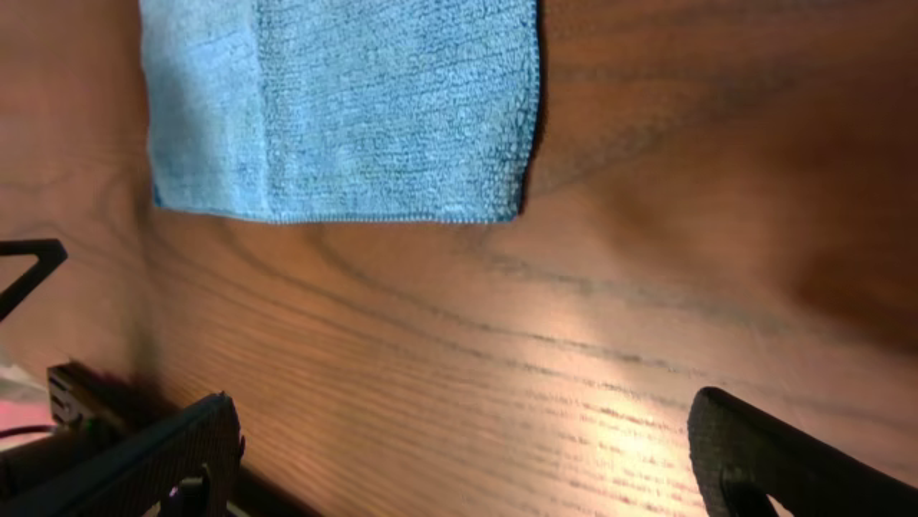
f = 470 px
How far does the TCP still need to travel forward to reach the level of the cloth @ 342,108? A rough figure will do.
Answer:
15 centimeters
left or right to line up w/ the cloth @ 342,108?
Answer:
left
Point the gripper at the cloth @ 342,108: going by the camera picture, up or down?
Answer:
up
